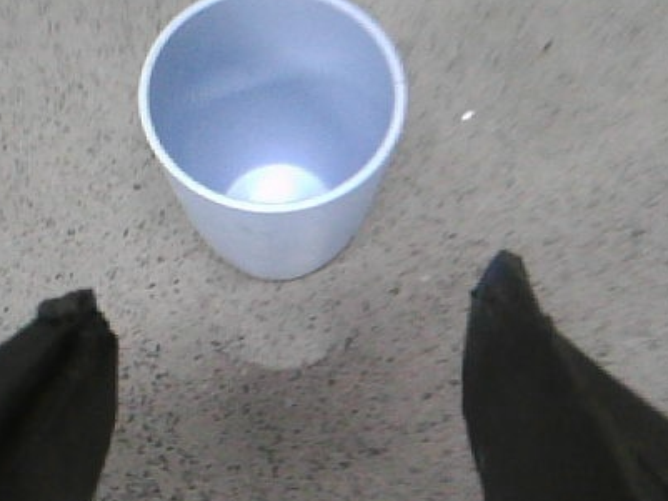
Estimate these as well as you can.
From where the picture was taken, the spot at pixel [210, 223] is about 25.9 cm away.
From where the picture was taken, the spot at pixel [239, 348] is about 31.7 cm away.
From where the picture was taken, the spot at pixel [5, 388] is about 8.5 cm away.
From where the picture was taken, the spot at pixel [147, 217] is about 33.4 cm away.
From where the picture was taken, the spot at pixel [305, 205] is about 22.8 cm away.
